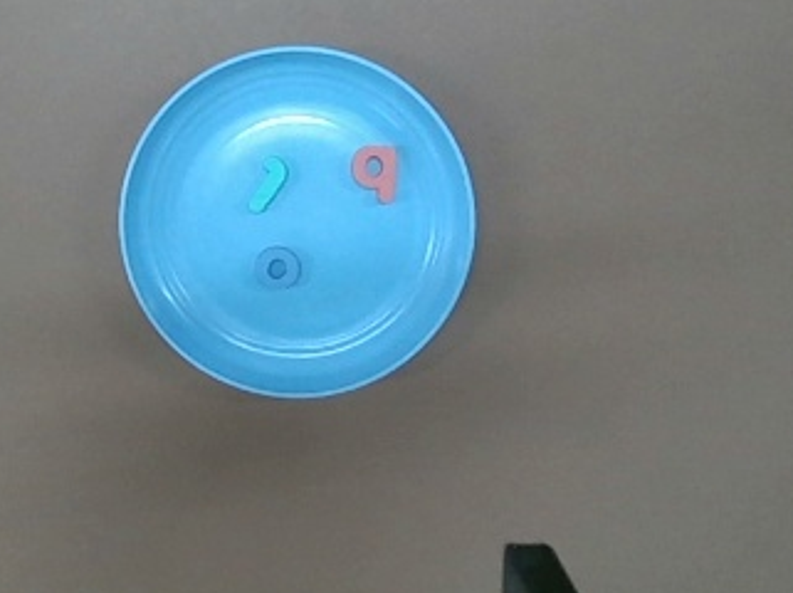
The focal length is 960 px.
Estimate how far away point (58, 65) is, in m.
0.544
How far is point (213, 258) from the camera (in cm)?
54.9
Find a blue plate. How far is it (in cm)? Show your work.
Location: (191, 305)
Edges: (119, 222), (475, 222)
Apparent span = 475 − 119 = 356 px
Physical span ≈ 19.8 cm
Depth = focal length × physical span / apparent span = 960 × 19.8 / 356 = 53.4 cm
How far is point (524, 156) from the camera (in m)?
0.551
